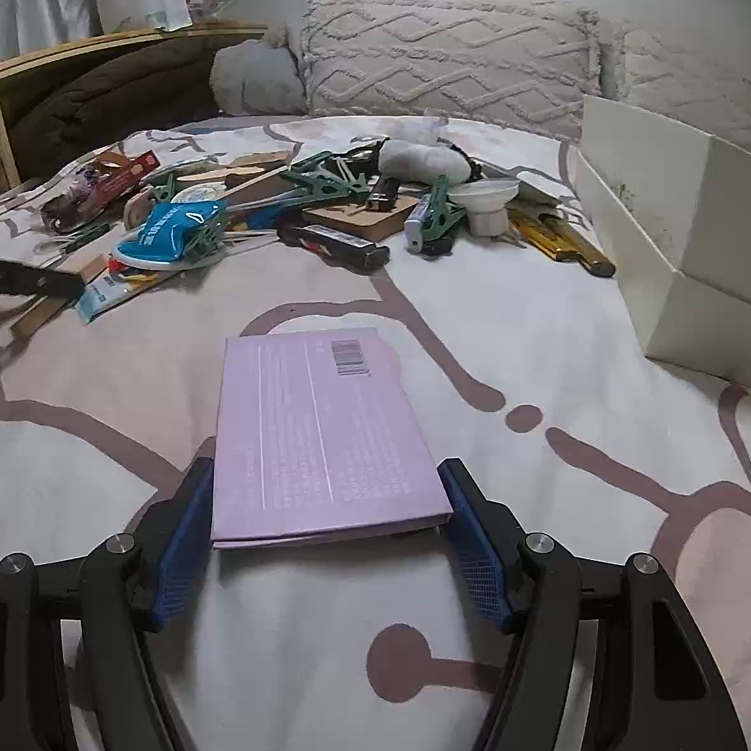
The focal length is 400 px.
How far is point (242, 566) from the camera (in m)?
0.095
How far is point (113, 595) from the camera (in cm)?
5.7
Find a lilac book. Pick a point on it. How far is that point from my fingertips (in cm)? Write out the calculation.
Where the fingertips would meet: at (333, 472), depth ≈ 12.9 cm
Lilac book: at (320, 447), depth ≈ 11.3 cm
Forward = object depth − fingertip depth = 11.3 − 12.9 = -1.6 cm
Right of the fingertips ≈ -0.4 cm
Down from the fingertips ≈ -1.2 cm
Distance = √(forward² + right² + down²) = √((-1.6)² + (-0.4)² + (-1.2)²) = 2.0 cm
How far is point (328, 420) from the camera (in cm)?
12.1
